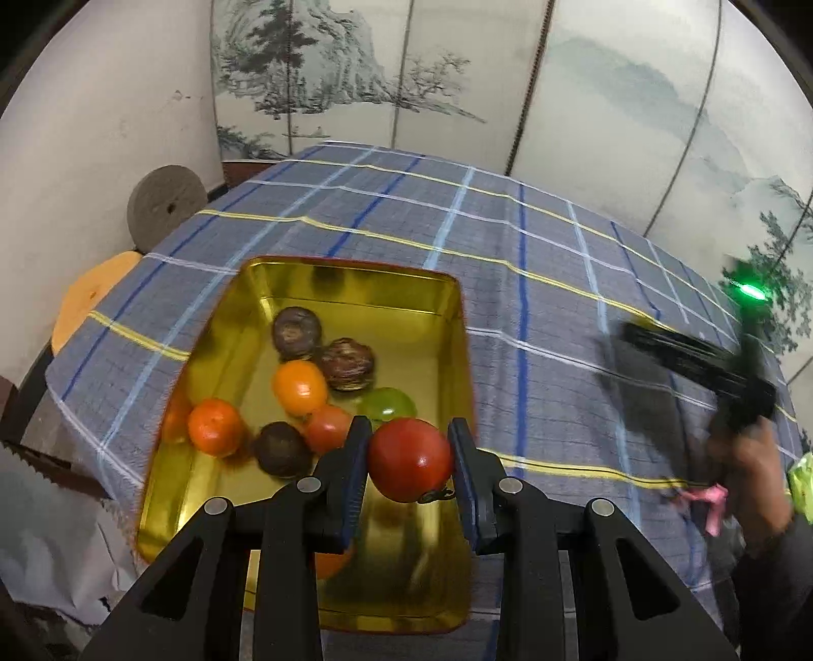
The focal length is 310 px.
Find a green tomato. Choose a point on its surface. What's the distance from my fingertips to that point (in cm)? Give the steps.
Where the fingertips would meet: pixel (407, 425), depth ≈ 13.1 cm
Green tomato: pixel (382, 404), depth ≈ 17.6 cm
Ahead = object depth − fingertip depth = 17.6 − 13.1 = 4.5 cm
Right of the fingertips ≈ -1.4 cm
Down from the fingertips ≈ 0.0 cm
Distance = √(ahead² + right² + down²) = √(4.5² + (-1.4)² + 0.0²) = 4.7 cm
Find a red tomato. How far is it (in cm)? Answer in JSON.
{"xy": [410, 462], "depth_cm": 9.5}
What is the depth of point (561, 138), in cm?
65.5
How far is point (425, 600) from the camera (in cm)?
13.6
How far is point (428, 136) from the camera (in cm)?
90.3
